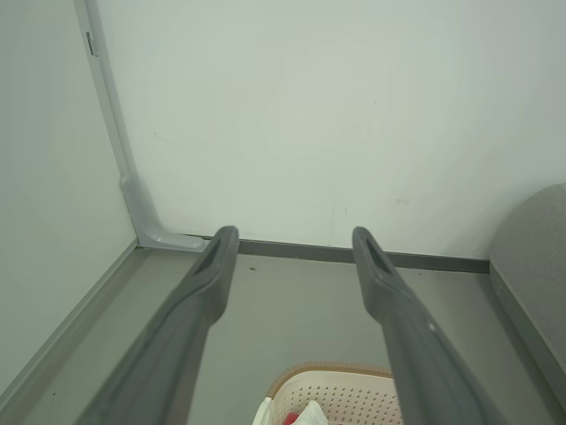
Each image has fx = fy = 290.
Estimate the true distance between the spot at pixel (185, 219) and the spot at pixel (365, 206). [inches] Straight-line distance, the spot at pixel (185, 219) to the spot at pixel (365, 206): 18.6in.
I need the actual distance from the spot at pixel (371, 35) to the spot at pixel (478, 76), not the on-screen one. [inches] The distance separating the spot at pixel (371, 35) and the spot at pixel (478, 76) is roughly 8.7in.
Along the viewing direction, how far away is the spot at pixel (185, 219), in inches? The camera is separated from the spot at pixel (185, 219) by 30.5in.
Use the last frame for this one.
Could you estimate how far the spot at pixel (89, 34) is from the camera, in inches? The spot at pixel (89, 34) appears at a camera distance of 20.9in.
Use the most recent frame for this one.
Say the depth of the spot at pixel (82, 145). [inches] The spot at pixel (82, 145) sits 21.6in from the camera.
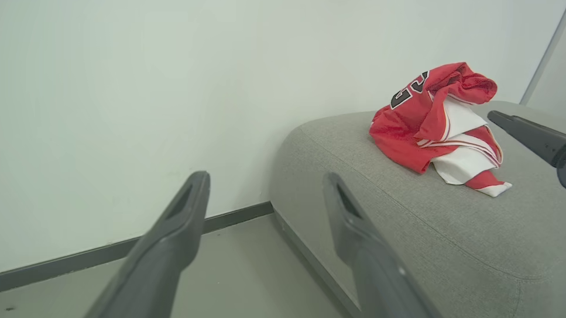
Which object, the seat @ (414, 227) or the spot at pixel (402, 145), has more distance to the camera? When the seat @ (414, 227) and the spot at pixel (402, 145) are compared by camera distance, the farther is the spot at pixel (402, 145).
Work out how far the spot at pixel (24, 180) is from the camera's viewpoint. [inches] From the viewpoint of this photo, the spot at pixel (24, 180) is 18.9in away.
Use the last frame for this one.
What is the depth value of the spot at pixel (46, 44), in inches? The spot at pixel (46, 44) appears at a camera distance of 16.5in.
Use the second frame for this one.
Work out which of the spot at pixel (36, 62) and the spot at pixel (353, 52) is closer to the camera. In the comparison between the spot at pixel (36, 62) and the spot at pixel (353, 52), the closer to the camera is the spot at pixel (36, 62).
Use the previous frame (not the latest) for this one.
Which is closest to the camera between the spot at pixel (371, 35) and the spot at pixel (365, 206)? In the comparison between the spot at pixel (371, 35) and the spot at pixel (365, 206), the closer to the camera is the spot at pixel (371, 35).
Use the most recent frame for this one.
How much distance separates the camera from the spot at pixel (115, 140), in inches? The camera sees the spot at pixel (115, 140) at a depth of 21.4in.
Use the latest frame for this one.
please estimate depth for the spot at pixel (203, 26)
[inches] The spot at pixel (203, 26) has a depth from the camera of 21.3in.
